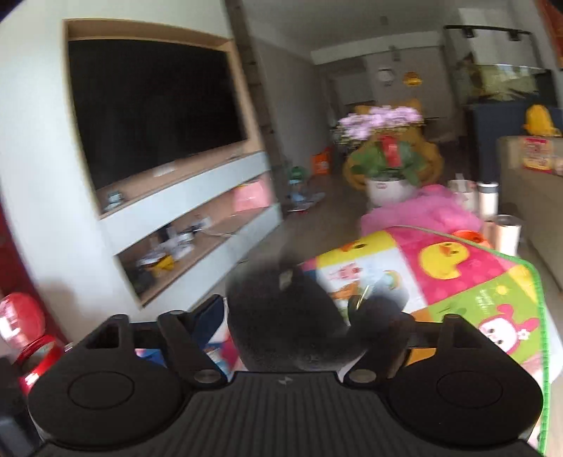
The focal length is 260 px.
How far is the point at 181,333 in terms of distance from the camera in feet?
0.249

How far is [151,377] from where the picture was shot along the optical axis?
0.167ft

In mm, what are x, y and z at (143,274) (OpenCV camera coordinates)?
(-812, 214, 1339)

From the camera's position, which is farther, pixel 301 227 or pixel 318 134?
pixel 318 134

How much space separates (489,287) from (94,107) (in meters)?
1.739

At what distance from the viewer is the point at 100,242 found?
3.406 ft

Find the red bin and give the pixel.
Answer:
(25, 327)

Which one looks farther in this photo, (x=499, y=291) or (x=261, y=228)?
(x=261, y=228)

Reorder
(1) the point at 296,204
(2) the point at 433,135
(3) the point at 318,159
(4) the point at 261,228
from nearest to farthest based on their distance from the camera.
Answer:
1. (4) the point at 261,228
2. (1) the point at 296,204
3. (2) the point at 433,135
4. (3) the point at 318,159

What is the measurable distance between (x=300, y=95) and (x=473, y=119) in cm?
308.2

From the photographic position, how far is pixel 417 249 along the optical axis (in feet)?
1.786

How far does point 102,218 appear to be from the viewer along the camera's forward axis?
3.436 ft

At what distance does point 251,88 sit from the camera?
2.254 m

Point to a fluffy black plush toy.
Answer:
(292, 327)

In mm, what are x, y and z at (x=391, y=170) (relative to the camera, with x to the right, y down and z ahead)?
(476, -300, 1085)

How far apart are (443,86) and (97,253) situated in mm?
5513

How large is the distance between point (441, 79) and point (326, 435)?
18.105 feet

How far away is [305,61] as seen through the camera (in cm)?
421.3

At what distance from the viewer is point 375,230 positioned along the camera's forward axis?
0.754 m
